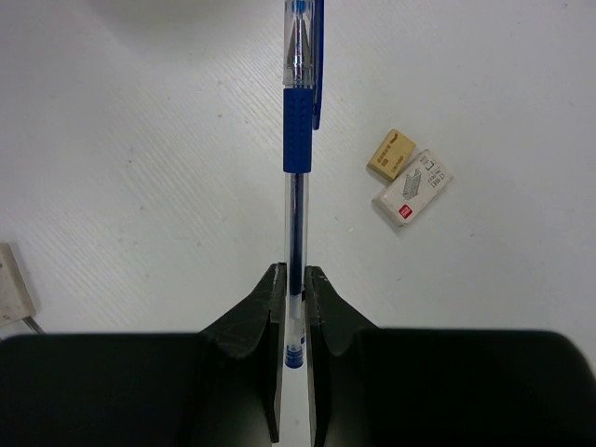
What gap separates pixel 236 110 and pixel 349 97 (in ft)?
0.29

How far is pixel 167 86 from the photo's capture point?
26.9 cm

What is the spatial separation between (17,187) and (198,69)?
154 millimetres

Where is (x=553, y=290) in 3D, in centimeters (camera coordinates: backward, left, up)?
(-28.9, -20.7, -5.4)

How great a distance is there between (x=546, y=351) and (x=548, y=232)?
317mm

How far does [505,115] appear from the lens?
29.3cm

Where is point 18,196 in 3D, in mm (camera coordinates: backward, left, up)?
(-255, 195, 18)

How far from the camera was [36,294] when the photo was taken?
25.3 cm

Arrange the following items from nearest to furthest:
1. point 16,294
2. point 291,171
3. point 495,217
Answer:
point 291,171 → point 16,294 → point 495,217

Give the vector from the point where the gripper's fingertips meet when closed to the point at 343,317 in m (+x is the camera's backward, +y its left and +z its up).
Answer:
(0.059, -0.012, -0.002)

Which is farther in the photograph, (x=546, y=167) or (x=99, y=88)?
(x=546, y=167)

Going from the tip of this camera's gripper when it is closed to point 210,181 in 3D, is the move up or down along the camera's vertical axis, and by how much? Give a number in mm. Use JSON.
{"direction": "up", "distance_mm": 51}

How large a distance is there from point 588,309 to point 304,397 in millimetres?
237

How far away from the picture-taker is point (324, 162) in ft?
0.91

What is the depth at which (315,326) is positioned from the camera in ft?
0.28

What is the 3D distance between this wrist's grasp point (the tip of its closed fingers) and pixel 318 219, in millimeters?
129

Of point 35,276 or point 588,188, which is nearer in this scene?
point 35,276

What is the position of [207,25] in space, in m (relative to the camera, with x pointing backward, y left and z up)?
(-0.274, 0.066, 0.148)

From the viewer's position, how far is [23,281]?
0.25 meters

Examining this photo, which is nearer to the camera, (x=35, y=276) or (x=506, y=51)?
(x=35, y=276)

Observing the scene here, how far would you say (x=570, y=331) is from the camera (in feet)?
0.95

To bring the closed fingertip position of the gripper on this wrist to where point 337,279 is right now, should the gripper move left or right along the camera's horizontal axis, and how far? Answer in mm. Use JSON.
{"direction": "right", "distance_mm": 32}

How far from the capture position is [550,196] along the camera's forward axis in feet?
0.96

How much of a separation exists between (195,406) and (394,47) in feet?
1.01

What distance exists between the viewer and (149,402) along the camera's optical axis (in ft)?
0.10

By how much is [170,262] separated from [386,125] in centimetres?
19.1

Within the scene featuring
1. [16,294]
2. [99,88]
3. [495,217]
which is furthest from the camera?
[495,217]
